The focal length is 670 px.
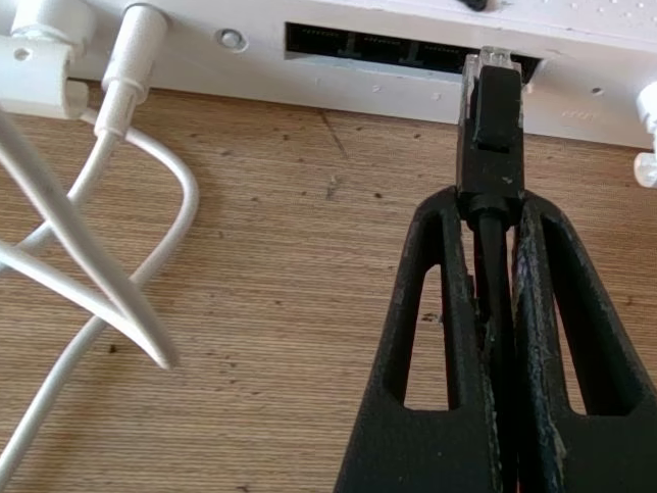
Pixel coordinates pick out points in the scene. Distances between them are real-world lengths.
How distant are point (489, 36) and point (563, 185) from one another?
0.136 feet

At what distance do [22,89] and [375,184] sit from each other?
7.0 centimetres

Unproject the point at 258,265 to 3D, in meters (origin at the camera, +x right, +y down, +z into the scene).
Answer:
(-0.014, 0.004, 0.139)

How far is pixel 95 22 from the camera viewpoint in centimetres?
14.0

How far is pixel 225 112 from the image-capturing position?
0.156 metres

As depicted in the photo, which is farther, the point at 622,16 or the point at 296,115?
the point at 296,115

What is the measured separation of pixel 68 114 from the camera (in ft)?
0.432

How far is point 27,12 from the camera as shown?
0.135 m

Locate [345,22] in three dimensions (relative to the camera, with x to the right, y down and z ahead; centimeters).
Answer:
(0.4, -4.5, 13.5)

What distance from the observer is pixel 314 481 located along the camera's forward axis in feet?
0.394

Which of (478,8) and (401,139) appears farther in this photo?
(401,139)

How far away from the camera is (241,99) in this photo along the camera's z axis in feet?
0.519

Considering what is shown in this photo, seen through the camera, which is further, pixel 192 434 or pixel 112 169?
pixel 112 169

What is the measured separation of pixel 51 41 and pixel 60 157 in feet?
0.086

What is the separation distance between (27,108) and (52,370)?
4.7 cm

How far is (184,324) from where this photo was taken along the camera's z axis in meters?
0.133

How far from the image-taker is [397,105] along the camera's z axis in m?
0.153
